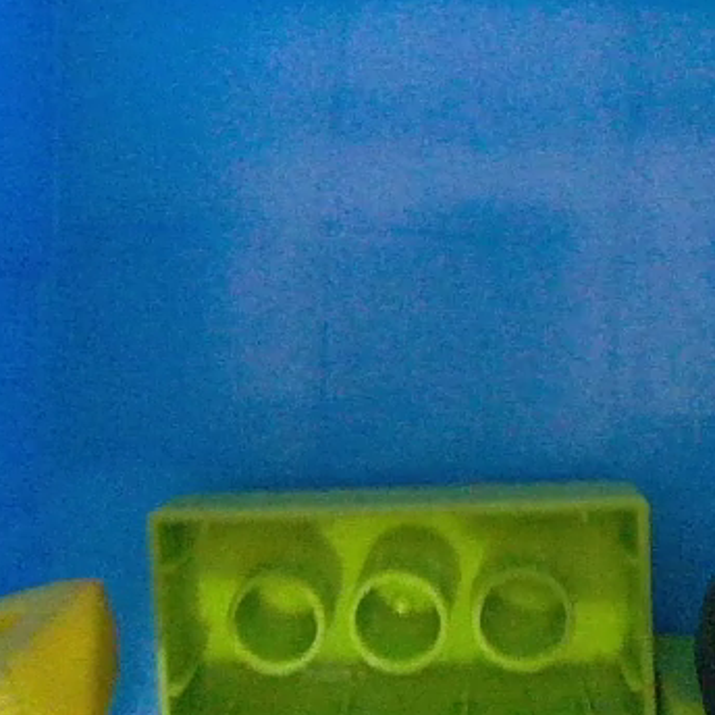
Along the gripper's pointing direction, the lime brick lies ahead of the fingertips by 1.5 centimeters.
